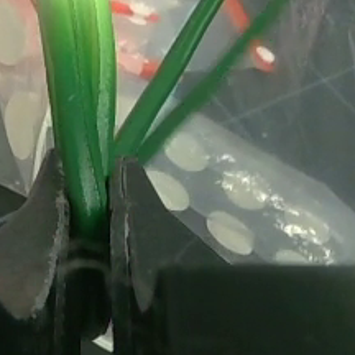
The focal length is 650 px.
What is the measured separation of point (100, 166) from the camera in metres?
0.122

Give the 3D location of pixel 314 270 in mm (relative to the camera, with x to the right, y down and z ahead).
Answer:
(7, 5, 37)

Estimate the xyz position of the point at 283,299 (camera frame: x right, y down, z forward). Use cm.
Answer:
(0.5, 0.6, 3.5)

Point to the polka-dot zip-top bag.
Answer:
(244, 183)

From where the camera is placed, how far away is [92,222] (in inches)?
4.59

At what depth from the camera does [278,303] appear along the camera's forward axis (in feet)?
0.116

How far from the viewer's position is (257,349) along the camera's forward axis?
0.034m

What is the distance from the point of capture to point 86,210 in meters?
0.116

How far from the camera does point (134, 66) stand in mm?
405

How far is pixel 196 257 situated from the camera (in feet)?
0.294

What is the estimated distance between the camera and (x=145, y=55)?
414 millimetres
